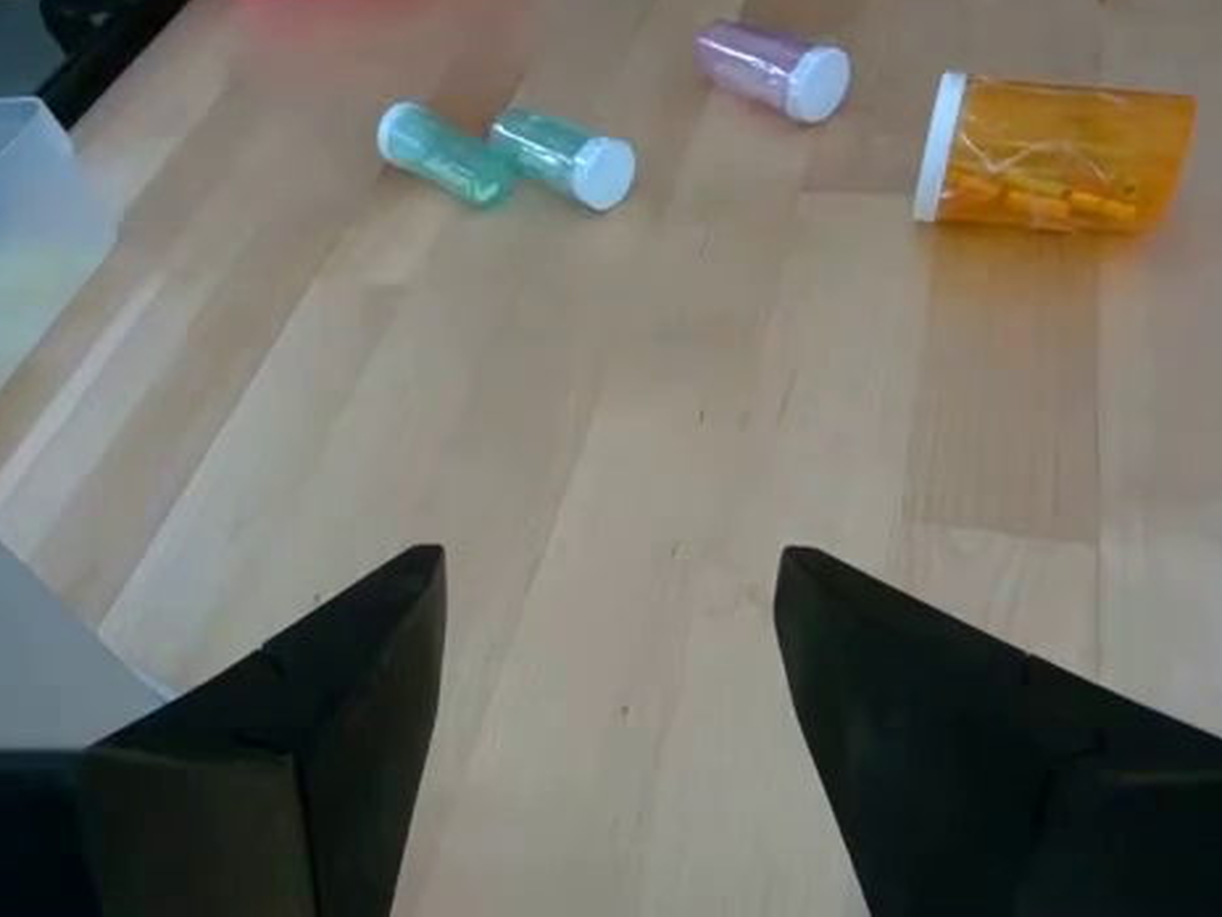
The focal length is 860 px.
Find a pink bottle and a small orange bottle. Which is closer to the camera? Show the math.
Pink bottle: pixel (791, 72), depth ≈ 33.0 cm
Small orange bottle: pixel (1054, 156), depth ≈ 25.6 cm
Depths: 25.6 < 33.0
Closer: small orange bottle
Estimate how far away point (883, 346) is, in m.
0.27
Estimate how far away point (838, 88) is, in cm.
33.7
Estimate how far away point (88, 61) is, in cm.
49.9
